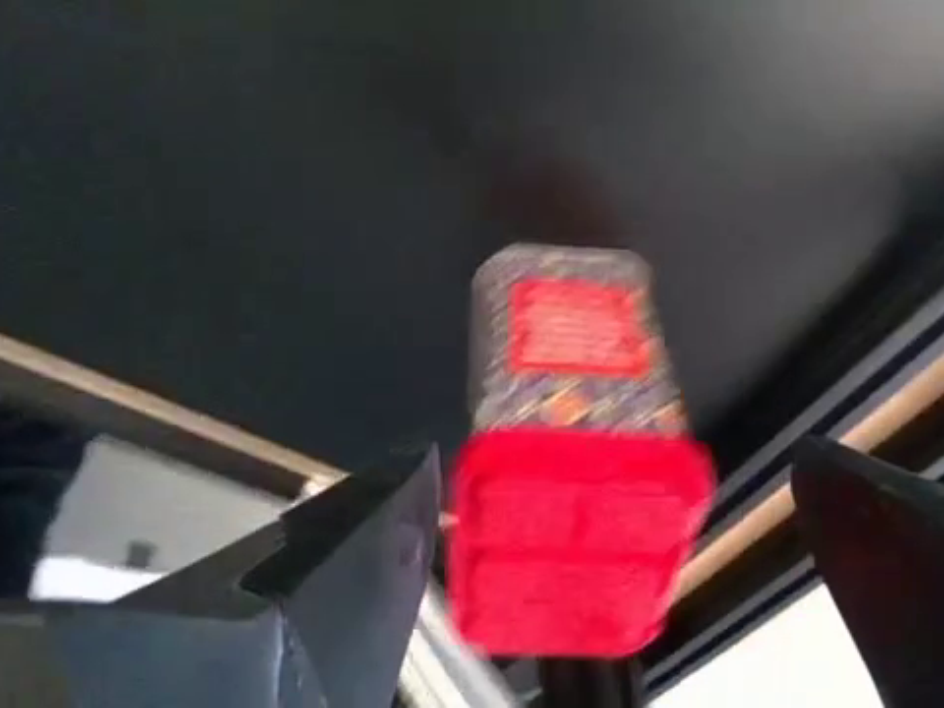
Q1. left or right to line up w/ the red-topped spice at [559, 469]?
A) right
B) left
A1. B

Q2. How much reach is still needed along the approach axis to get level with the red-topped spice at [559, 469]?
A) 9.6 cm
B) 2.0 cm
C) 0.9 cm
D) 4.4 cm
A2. C

